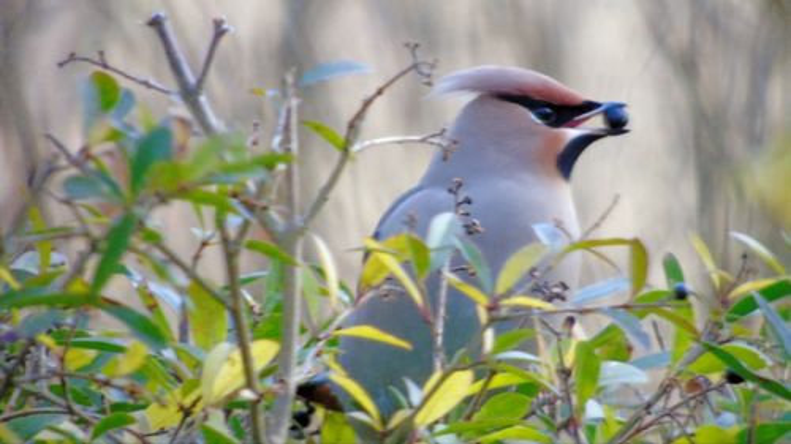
**Question:** Find the depth of the thin stem at (241, 326). Give it in cm. Roughly is fine.
**Answer:** About 57 centimetres.

**Question:** Give me the range from the camera to the bare twig at (355, 133). Give it in cm. Roughly is fine.
**Answer:** About 60 centimetres.

**Question:** Camera distance of the spot at (165, 177)? Give it in cm. Roughly is fine.
**Answer:** About 55 centimetres.

